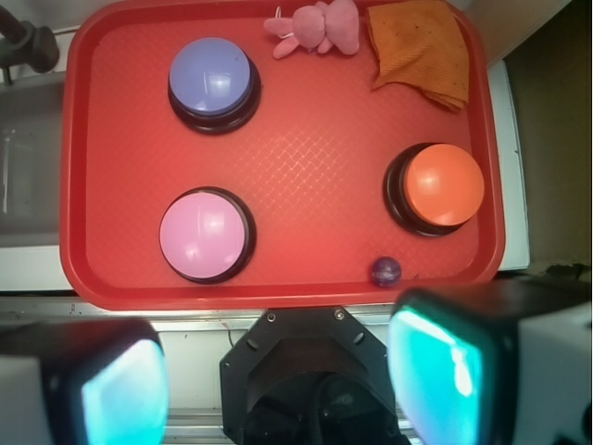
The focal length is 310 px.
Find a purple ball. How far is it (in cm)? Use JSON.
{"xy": [385, 272], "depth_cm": 25.4}
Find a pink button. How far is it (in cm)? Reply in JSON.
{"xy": [203, 235], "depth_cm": 23.0}
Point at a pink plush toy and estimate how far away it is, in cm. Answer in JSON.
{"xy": [315, 27], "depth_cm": 26.8}
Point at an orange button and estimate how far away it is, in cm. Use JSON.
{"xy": [444, 186], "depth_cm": 24.6}
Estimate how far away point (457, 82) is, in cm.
26.7
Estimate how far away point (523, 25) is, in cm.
22.9
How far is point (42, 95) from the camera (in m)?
0.280
